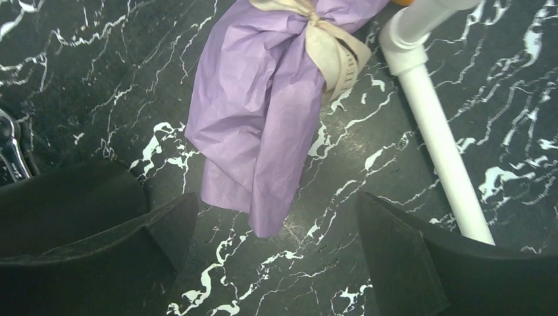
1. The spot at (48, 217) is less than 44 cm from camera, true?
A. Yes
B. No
A
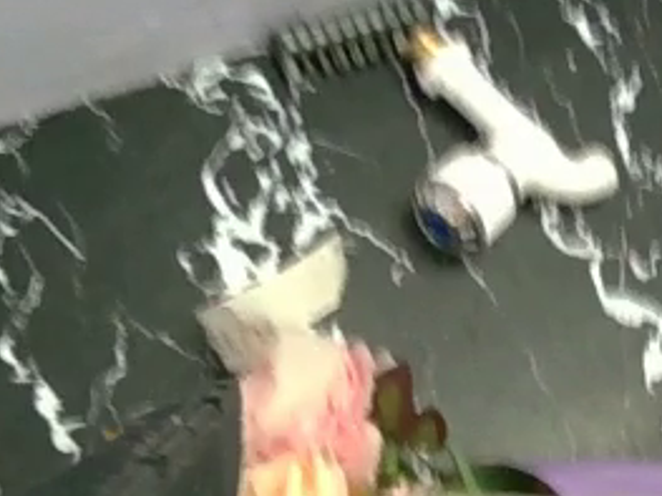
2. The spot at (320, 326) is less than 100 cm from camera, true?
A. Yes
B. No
A
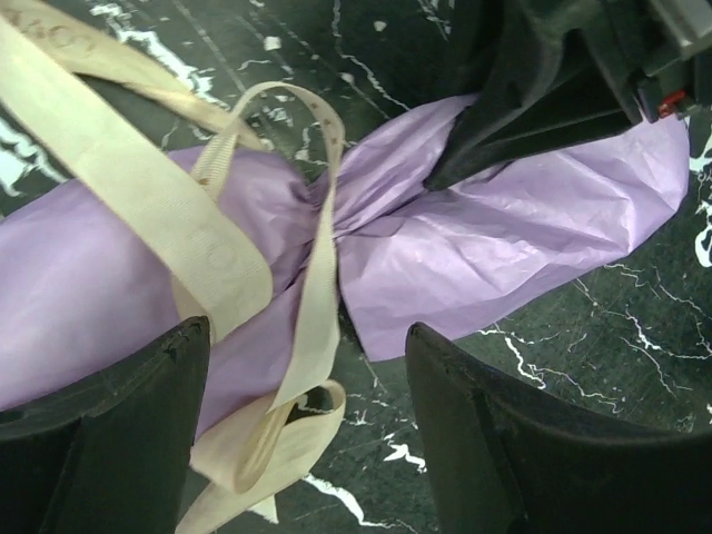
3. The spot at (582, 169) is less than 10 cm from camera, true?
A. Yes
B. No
B
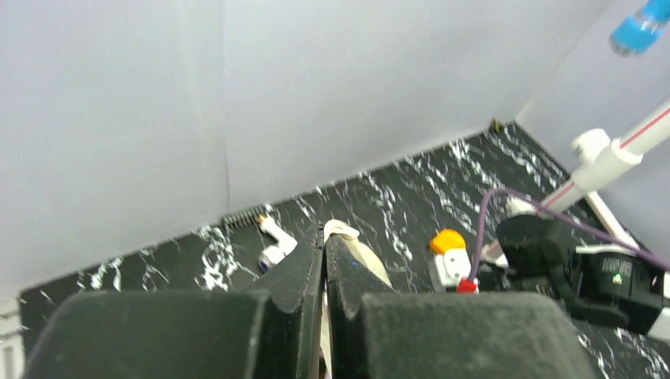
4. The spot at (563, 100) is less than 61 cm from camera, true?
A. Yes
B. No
B
